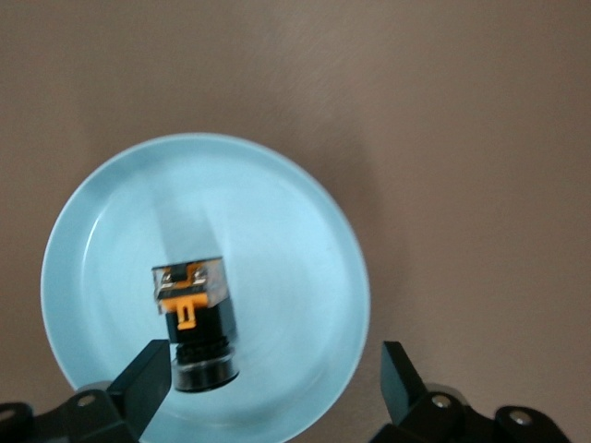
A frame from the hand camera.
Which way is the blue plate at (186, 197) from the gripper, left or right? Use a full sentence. Relative to my fingers, the blue plate is on my left.
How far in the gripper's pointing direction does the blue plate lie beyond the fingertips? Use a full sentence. Along the tool axis, the blue plate sits beyond the tool tip by 0.050m.
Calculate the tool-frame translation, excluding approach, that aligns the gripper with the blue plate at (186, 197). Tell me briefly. Move 0.055m left and 0.074m up.
